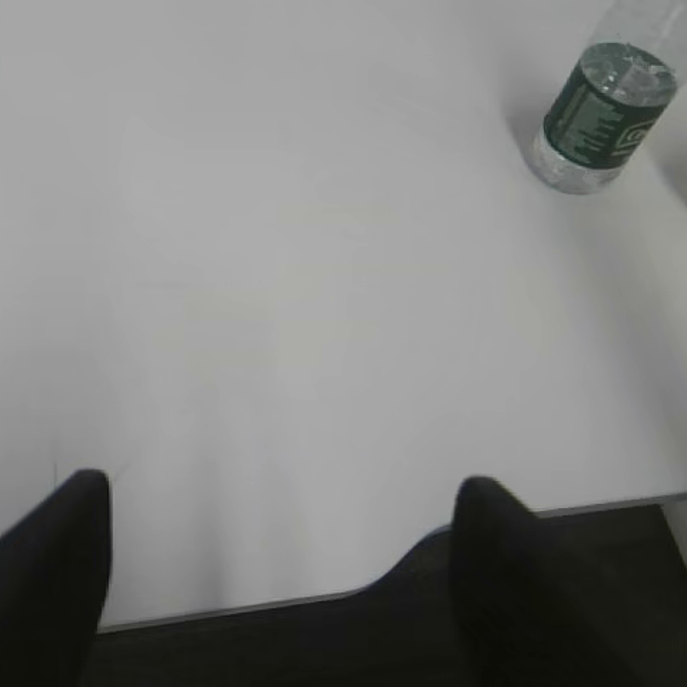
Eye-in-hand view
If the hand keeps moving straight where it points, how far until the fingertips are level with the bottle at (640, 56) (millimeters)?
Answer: Close to 304 millimeters.
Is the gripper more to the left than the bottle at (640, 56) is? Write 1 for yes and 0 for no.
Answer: 1
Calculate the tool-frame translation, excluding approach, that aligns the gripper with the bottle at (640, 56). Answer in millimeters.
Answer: The gripper should go 190 millimeters right and 68 millimeters up.
